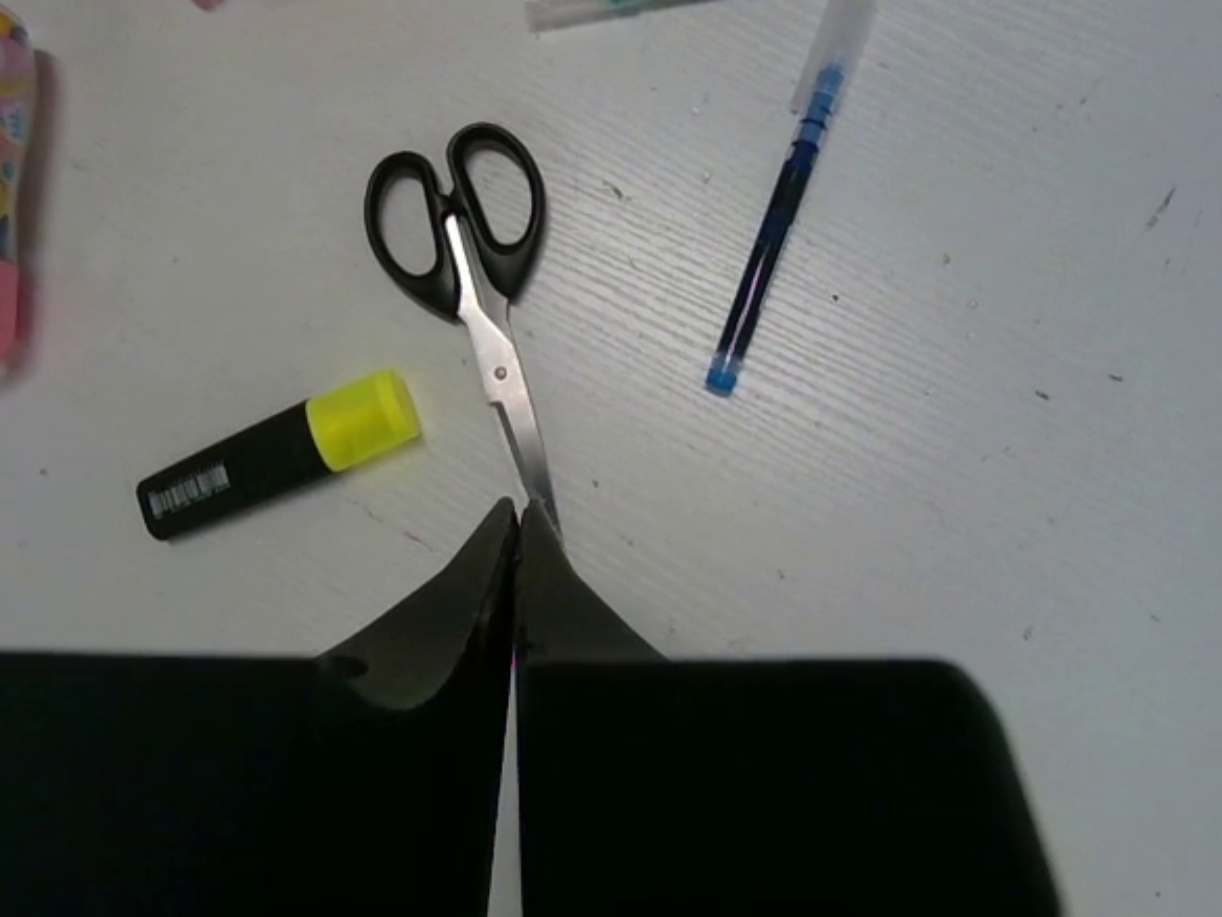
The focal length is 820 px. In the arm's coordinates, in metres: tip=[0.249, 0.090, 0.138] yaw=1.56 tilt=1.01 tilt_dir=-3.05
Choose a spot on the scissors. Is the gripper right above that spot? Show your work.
Scissors: pixel (476, 277)
Going straight down, the gripper lands at: (596, 518)
Offset right in the picture ≈ -0.041 m
Offset up in the picture ≈ 0.084 m
Picture right, in the arm's axes = (cos(yaw), sin(yaw)) = (cos(1.56), sin(1.56)) = (0.011, 1.000)
Picture up, in the arm's axes = (-sin(yaw), cos(yaw)) = (-1.000, 0.011)
Move = offset right × picture right + offset up × picture up = -0.041 × (0.011, 1.000) + 0.084 × (-1.000, 0.011) = (-0.084, -0.040) m
Target = tip + move = (0.249, 0.090) + (-0.084, -0.040) = (0.165, 0.050) m
Distance to move = √((-0.084)² + (-0.040)²) = 0.093 m
Lined up (within 0.02 m)? 0.093 ≥ 0.02, so no
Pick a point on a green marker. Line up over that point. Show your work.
Green marker: pixel (568, 1)
Going straight down, the gripper lands at: (596, 518)
Offset right in the picture ≈ -0.009 m
Offset up in the picture ≈ 0.180 m
Picture right, in the arm's axes = (cos(yaw), sin(yaw)) = (cos(1.56), sin(1.56)) = (0.011, 1.000)
Picture up, in the arm's axes = (-sin(yaw), cos(yaw)) = (-1.000, 0.011)
Move = offset right × picture right + offset up × picture up = -0.009 × (0.011, 1.000) + 0.180 × (-1.000, 0.011) = (-0.180, -0.007) m
Target = tip + move = (0.249, 0.090) + (-0.180, -0.007) = (0.069, 0.083) m
Distance to move = √((-0.180)² + (-0.007)²) = 0.180 m
Lined up before the move (within 0.02 m)? 0.180 ≥ 0.02, so no
